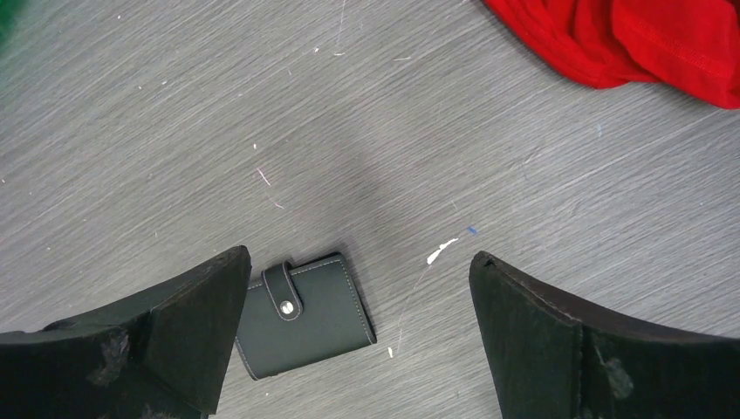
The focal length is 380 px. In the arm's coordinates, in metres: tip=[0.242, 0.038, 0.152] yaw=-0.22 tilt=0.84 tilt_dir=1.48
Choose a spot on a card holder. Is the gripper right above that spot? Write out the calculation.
Card holder: pixel (304, 325)
Spot straight below the gripper: (387, 229)
Gap right in the image ~ -0.062 m
Gap up in the image ~ -0.072 m
Image right, in the arm's axes = (cos(yaw), sin(yaw)) = (cos(-0.22), sin(-0.22)) = (0.976, -0.218)
Image up, in the arm's axes = (-sin(yaw), cos(yaw)) = (0.218, 0.976)
Move = gap right * image right + gap up * image up = -0.062 * (0.976, -0.218) + (-0.072) * (0.218, 0.976) = (-0.076, -0.057) m
New position = tip + move = (0.242, 0.038) + (-0.076, -0.057) = (0.166, -0.019) m
Distance to move = sqrt((-0.076)**2 + (-0.057)**2) = 0.095 m
Lined up (within 0.02 m)? 0.095 >= 0.02, so no
